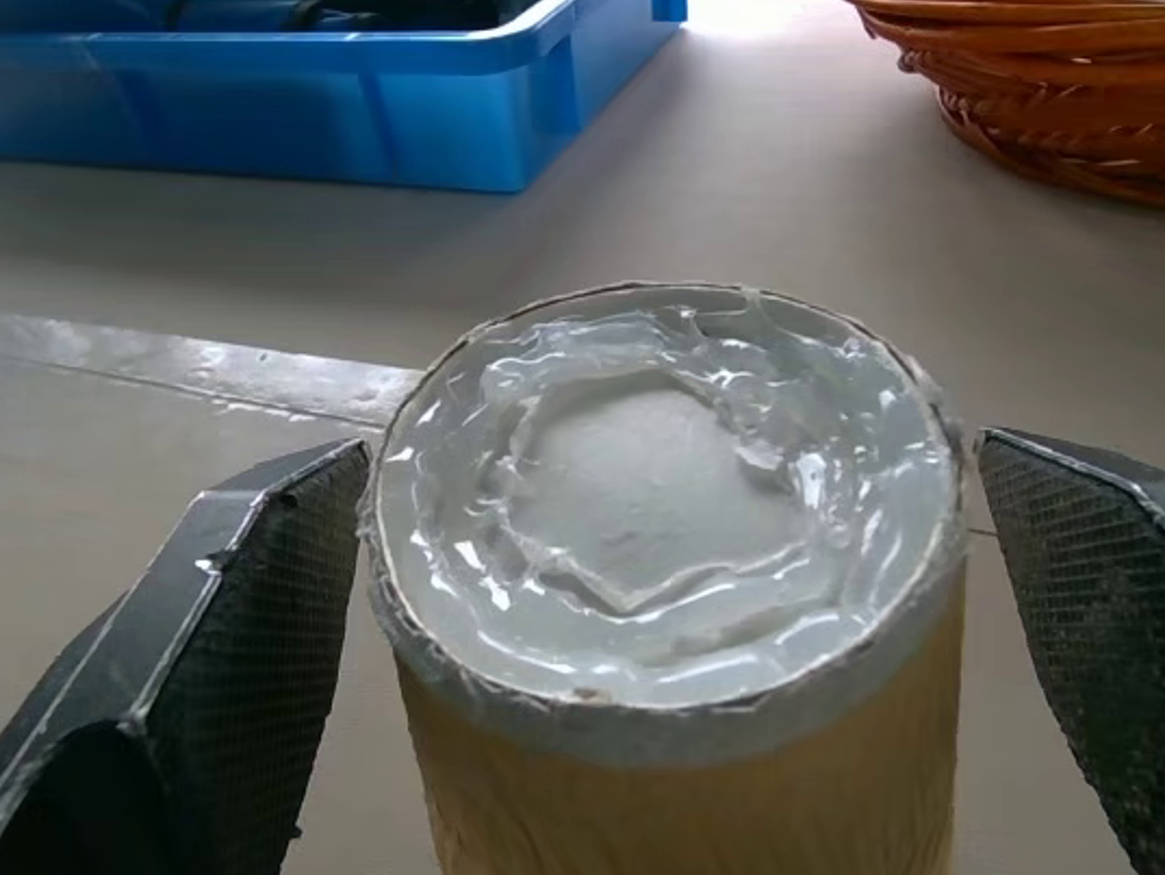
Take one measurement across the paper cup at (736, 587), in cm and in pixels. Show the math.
Physical span ≈ 4.7 cm
Opposite edges: (372, 587), (962, 587)
Apparent span = 962 − 372 = 590 px
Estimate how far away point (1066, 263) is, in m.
0.223
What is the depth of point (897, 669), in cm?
6.4
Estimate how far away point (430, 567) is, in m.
0.071
